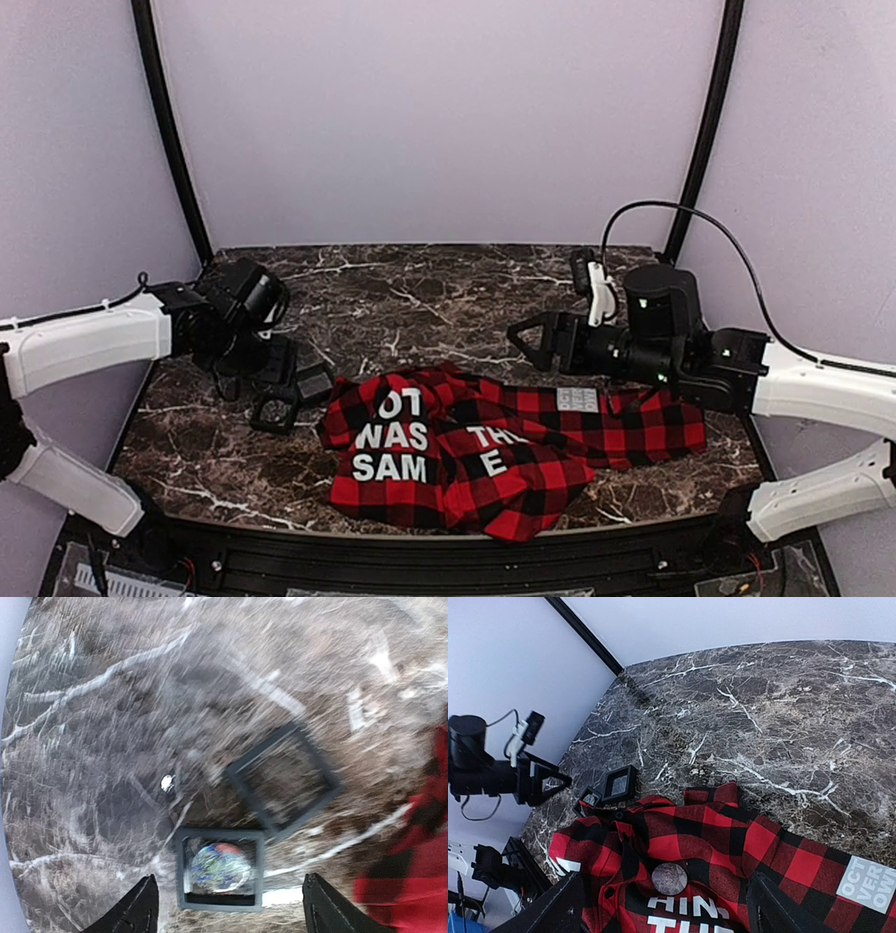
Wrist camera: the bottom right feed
1. Lateral shift needed to align the end effector with the brooch at (669, 878)?
Right: 0.004 m
2. Is the brooch at (669, 878) beyond where the jaws end up after a 0.061 m advance along their pointing direction?
Yes
